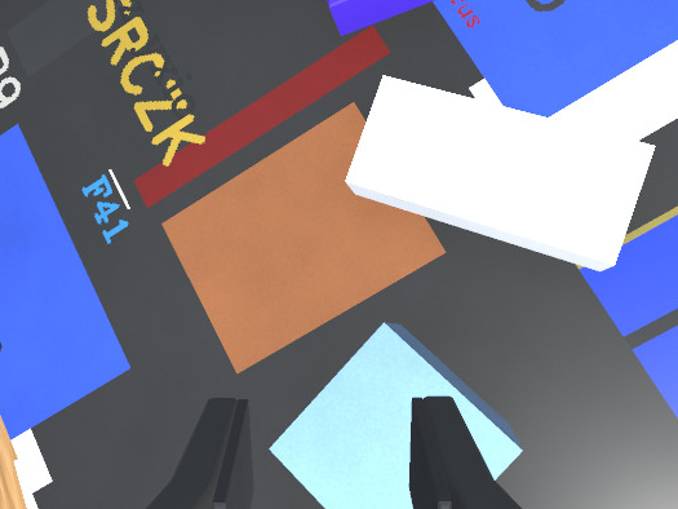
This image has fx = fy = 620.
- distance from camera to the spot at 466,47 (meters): 0.207
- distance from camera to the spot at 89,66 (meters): 0.234
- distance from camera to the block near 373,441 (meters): 0.154
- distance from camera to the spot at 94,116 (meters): 0.231
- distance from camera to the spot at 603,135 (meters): 0.177
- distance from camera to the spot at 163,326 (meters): 0.216
